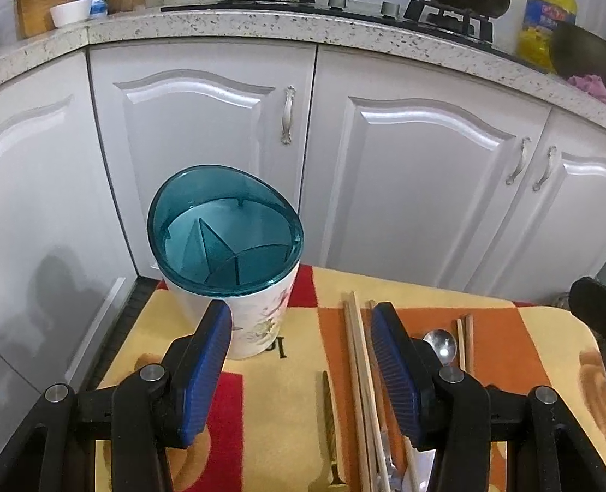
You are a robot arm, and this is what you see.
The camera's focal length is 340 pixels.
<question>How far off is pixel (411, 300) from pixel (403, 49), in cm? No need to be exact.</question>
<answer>36 cm</answer>
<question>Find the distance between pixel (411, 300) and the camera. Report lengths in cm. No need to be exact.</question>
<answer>38 cm</answer>
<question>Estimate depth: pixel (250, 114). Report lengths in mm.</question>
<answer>556 mm</answer>
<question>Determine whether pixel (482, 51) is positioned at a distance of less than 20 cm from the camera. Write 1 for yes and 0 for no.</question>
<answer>0</answer>
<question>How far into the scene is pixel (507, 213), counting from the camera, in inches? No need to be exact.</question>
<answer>25 in</answer>
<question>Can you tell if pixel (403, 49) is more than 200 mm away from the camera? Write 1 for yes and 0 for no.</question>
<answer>1</answer>
